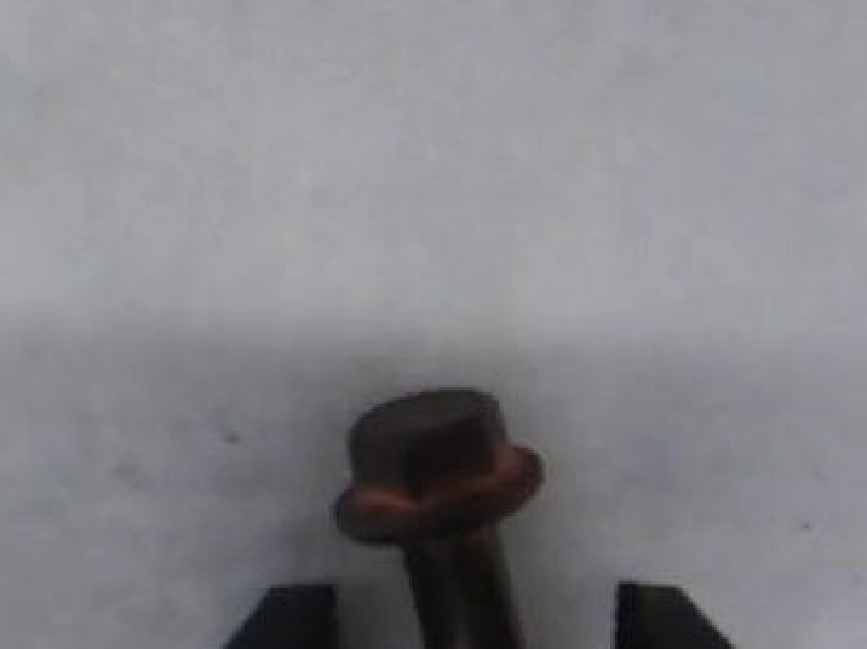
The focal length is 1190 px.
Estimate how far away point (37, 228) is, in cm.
11.2
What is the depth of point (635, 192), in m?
0.128
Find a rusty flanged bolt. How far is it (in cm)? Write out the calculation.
Position in the image: (441, 471)
Edges: (355, 480), (521, 446)
Span in the image = √((521 - 355)² + (480 - 446)²) = 169 px
Actual span ≈ 1.7 cm
Depth = focal length × actual span / span in the image = 1190 × 1.7 / 169 = 12.0 cm
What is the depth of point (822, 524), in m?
0.137
